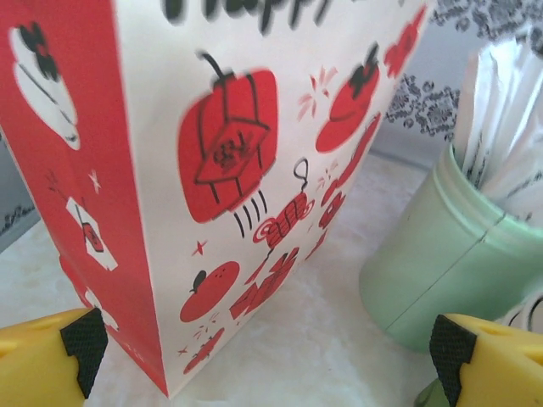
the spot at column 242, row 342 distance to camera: 26.4 cm
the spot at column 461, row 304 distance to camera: 22.9 cm
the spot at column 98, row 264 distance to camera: 16.2 cm
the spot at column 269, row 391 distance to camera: 24.3 cm
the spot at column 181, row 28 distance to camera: 7.1 cm
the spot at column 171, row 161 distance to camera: 9.3 cm
